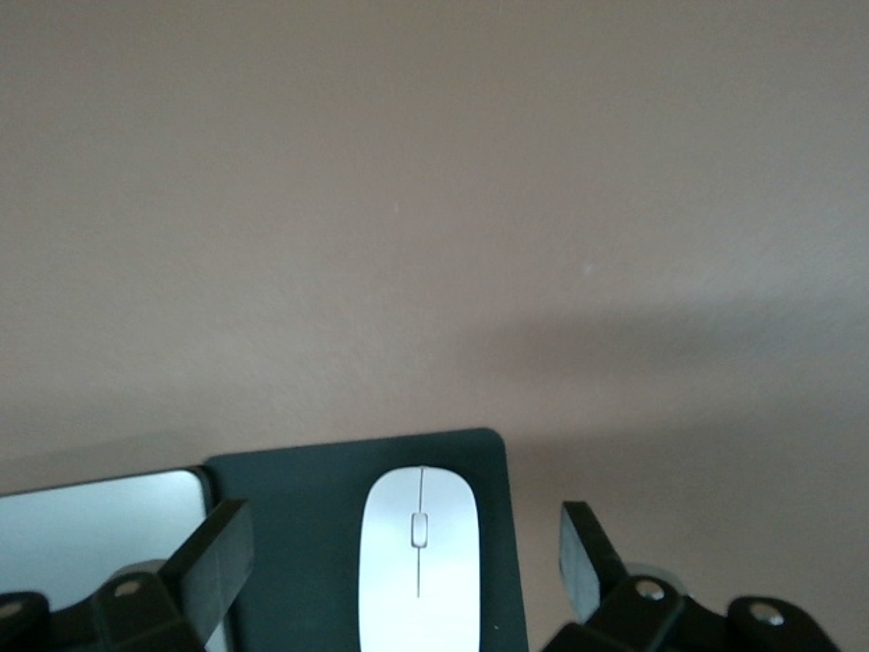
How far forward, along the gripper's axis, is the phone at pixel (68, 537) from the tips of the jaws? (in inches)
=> Estimated 3.9in.
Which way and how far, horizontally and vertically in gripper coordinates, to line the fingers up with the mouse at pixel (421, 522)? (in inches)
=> It's 0.1in right and 1.5in down in the gripper's frame.
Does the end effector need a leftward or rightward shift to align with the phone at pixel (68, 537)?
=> Pretty sure it's left.
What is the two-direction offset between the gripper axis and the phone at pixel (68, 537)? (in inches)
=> To line the gripper up with the phone at pixel (68, 537) in its own frame, it should move 7.1in left and 2.1in down.
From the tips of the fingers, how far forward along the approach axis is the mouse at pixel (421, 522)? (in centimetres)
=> Around 9.1cm forward.
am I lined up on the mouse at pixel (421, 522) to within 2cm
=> No.
